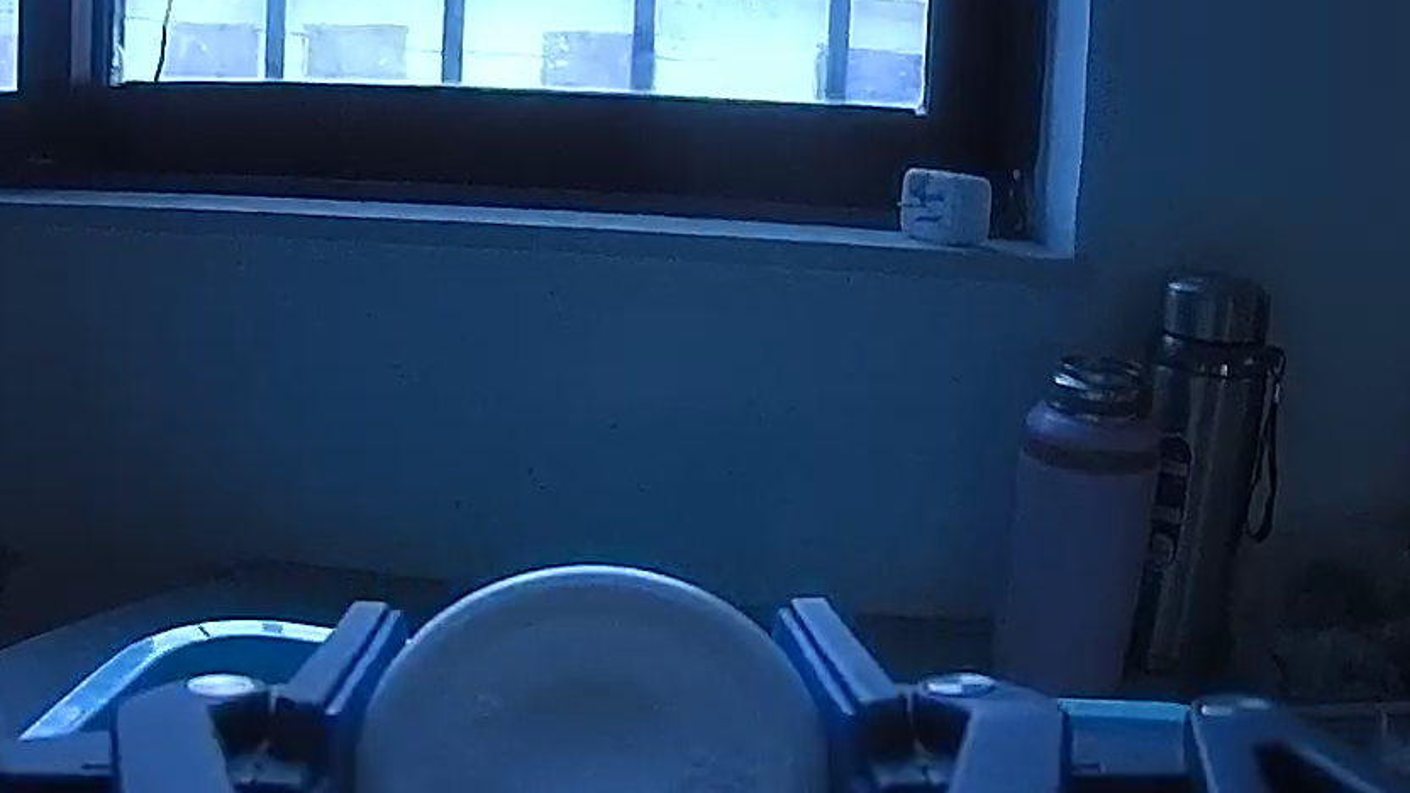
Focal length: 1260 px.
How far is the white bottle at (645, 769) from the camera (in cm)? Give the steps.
Real span: about 4.0 cm
Edges: (356, 769), (826, 769)
Span in the image = 826 - 356 = 470 px
Distance from the camera = focal length * real span / span in the image = 1260 * 4.0 / 470 = 10.7 cm
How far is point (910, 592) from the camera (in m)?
0.733
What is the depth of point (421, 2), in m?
0.886
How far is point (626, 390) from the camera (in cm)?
73.2
